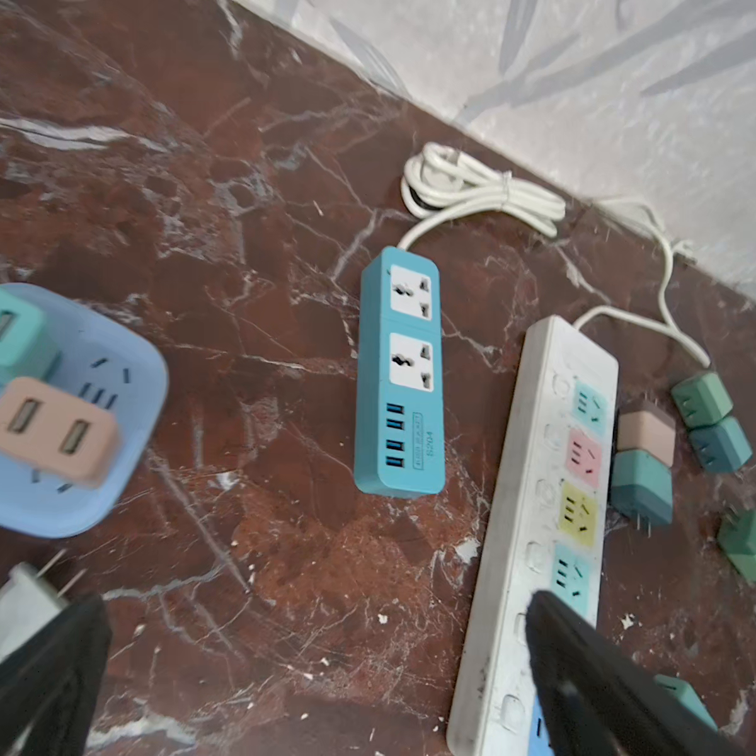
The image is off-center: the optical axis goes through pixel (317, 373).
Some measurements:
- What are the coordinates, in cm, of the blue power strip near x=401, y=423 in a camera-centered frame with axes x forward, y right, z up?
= (26.9, 5.3, -2.8)
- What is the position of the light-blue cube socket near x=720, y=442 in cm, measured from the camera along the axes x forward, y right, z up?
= (40.7, 38.7, -6.0)
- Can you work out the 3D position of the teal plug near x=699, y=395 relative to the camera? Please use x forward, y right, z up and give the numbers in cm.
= (41.8, 37.7, -1.8)
